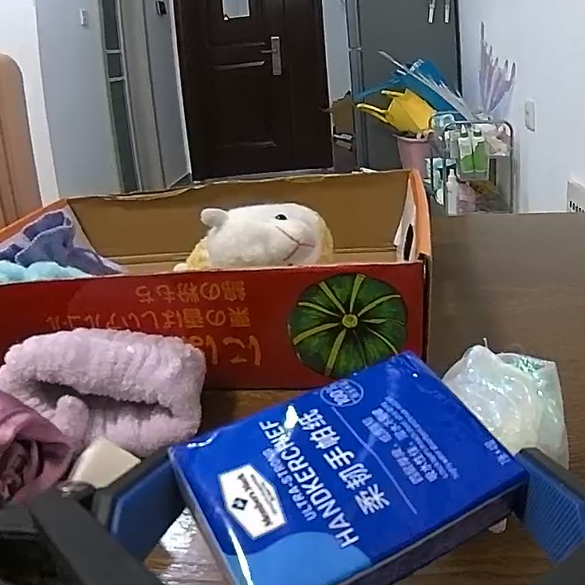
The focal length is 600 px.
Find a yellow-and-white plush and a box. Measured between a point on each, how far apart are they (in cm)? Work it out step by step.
Yellow-and-white plush: pixel (249, 235), depth: about 31.2 cm
Box: pixel (249, 321), depth: about 29.2 cm
Difference in the image plane: about 4.6 cm
Depth difference = 31.2 - 29.2 = 2.0 cm
Total distance = sqrt(difference in the image plane^2 + depth difference^2) = sqrt(4.6^2 + 2.0^2) = 5.0 cm
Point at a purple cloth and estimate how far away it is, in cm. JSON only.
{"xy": [1, 451], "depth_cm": 19.0}
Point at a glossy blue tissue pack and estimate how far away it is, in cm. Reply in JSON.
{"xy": [329, 494], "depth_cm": 11.9}
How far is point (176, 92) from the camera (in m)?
4.334
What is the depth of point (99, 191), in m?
3.039
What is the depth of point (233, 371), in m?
0.307
